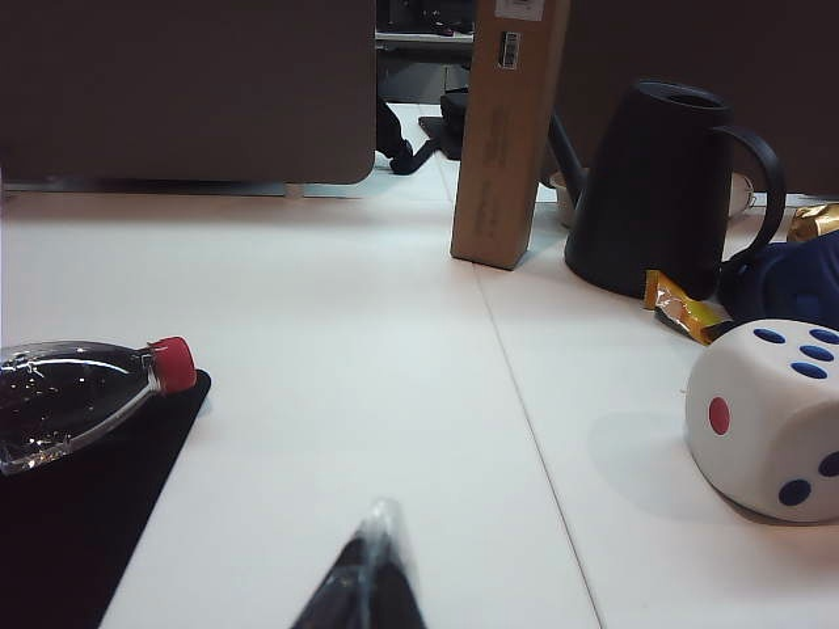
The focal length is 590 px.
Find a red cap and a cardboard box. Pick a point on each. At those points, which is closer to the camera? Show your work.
Red cap: at (173, 359), depth ~ 34.5 cm
Cardboard box: at (519, 33), depth ~ 49.1 cm
Depths: 34.5 < 49.1
Answer: red cap
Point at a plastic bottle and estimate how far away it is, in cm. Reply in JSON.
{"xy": [68, 392], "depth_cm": 31.3}
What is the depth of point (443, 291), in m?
0.54
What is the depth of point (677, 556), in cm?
28.9
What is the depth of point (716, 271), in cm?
53.7
